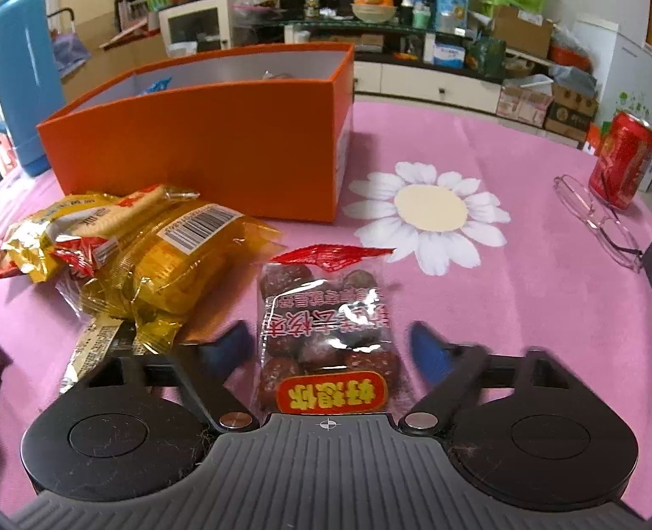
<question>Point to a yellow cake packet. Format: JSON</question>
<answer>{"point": [169, 261]}</answer>
